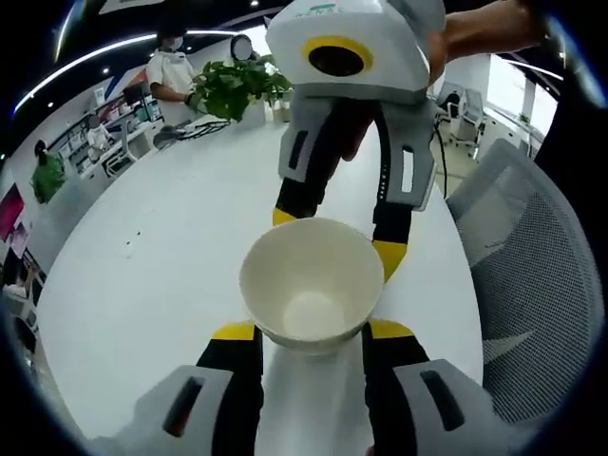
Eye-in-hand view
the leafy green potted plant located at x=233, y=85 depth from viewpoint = 482 mm
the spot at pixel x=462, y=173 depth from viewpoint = 1859 mm
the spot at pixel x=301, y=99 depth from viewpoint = 117 mm
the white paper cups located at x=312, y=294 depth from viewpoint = 133 mm
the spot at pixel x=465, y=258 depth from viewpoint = 228 mm
